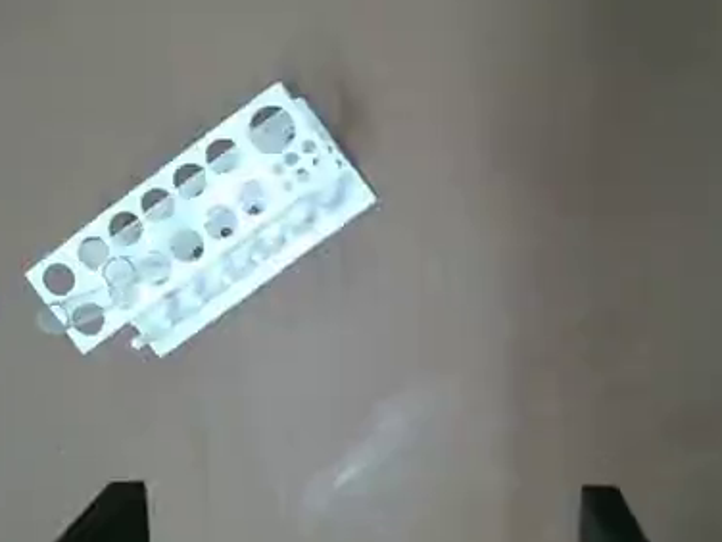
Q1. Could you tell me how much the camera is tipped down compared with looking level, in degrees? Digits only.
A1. 80

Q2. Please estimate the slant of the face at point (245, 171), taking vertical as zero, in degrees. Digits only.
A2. 89

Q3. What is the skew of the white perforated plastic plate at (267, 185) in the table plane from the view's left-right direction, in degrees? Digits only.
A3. 36

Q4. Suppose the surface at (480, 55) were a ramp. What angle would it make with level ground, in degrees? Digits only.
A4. 0

